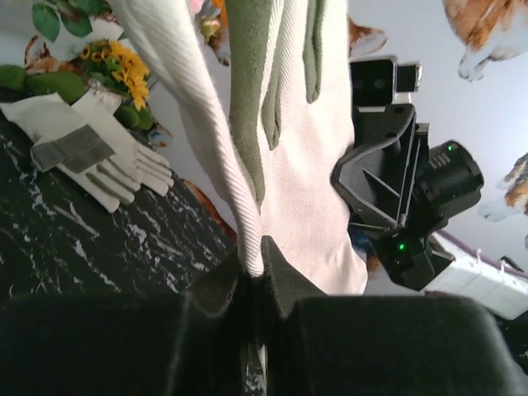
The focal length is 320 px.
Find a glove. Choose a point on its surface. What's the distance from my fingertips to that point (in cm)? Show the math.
Where the fingertips would meet: pixel (256, 241), depth ≈ 14.9 cm
Glove: pixel (153, 169), depth ≈ 74.2 cm
Forward = object depth − fingertip depth = 74.2 − 14.9 = 59.3 cm
Right of the fingertips ≈ -23.9 cm
Down from the fingertips ≈ -9.1 cm
Distance = √(forward² + right² + down²) = √(59.3² + (-23.9)² + (-9.1)²) = 64.6 cm
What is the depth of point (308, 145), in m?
0.16
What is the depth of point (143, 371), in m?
0.03
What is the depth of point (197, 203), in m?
0.82
